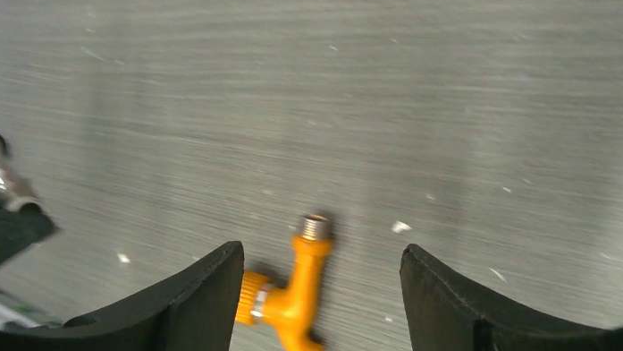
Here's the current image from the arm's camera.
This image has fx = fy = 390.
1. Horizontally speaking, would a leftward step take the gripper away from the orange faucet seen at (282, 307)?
no
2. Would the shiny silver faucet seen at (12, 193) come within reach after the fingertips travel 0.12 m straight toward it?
no
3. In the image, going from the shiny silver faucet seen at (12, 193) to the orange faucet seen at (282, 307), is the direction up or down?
down
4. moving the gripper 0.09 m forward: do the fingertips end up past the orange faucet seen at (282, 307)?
yes
